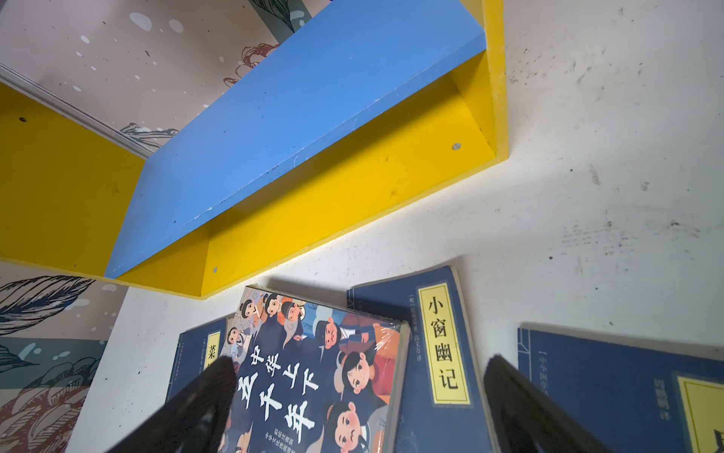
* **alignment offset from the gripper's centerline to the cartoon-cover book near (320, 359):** 3.9 cm to the left / 14.4 cm down
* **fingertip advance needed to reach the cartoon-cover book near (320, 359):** 11.1 cm
